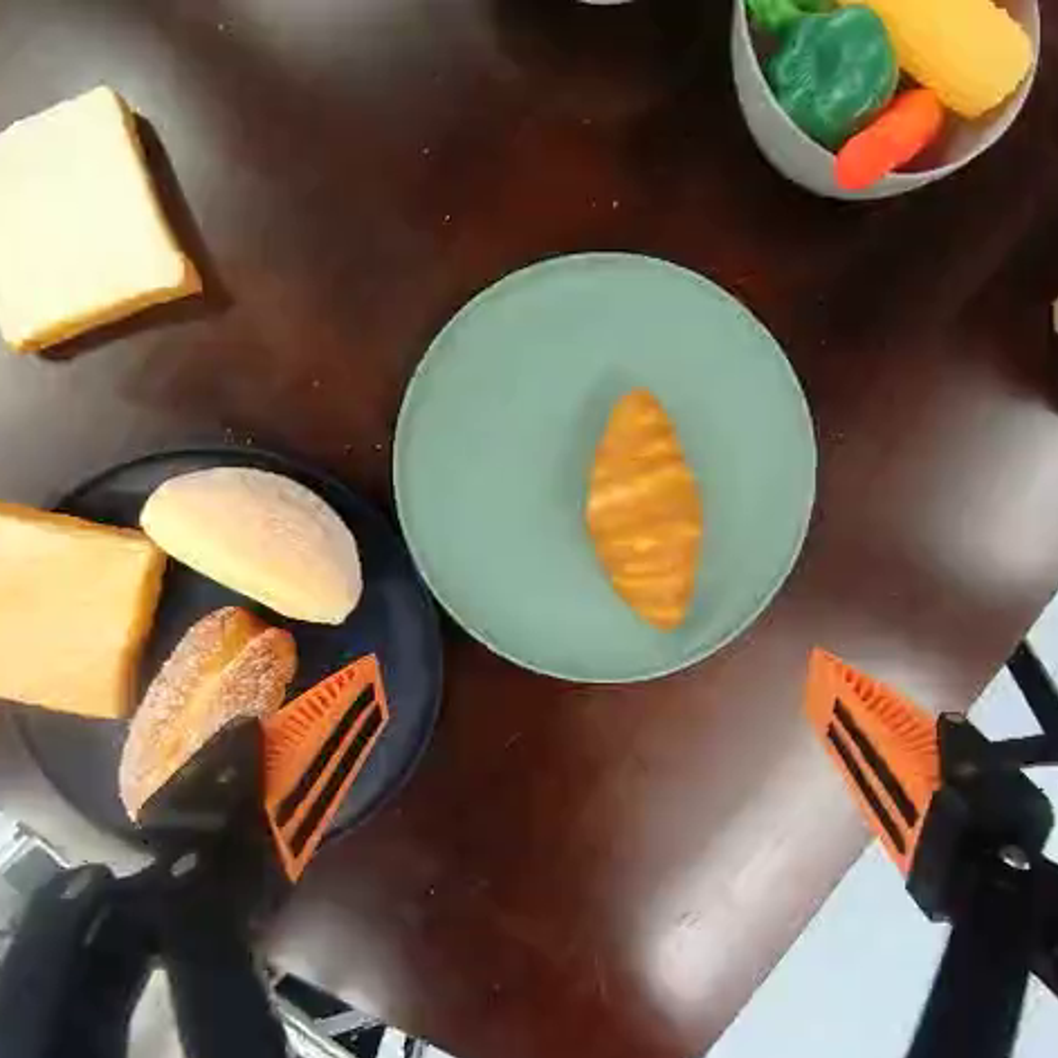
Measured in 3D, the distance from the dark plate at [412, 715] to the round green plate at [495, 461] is 16.8 cm.
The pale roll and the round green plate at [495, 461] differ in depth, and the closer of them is the pale roll.
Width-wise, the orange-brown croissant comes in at 6.6 cm.
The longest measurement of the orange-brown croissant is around 13.6 cm.
